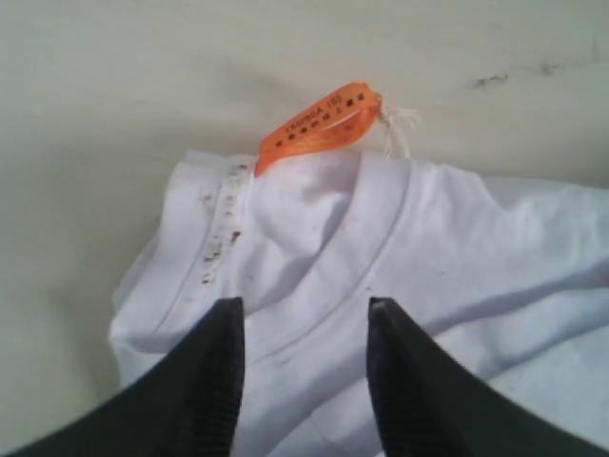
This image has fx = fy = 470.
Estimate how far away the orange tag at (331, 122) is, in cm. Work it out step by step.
Real size: about 4.4 cm
Edge pixels: (259, 154), (382, 100)
Apparent size = sqrt((382 - 259)^2 + (154 - 100)^2) = 134 px
Depth = focal length * real size / apparent size = 470 * 4.4 / 134 = 15.4 cm
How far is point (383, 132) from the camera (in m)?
0.194
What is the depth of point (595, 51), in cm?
19.9
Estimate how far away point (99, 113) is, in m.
0.194
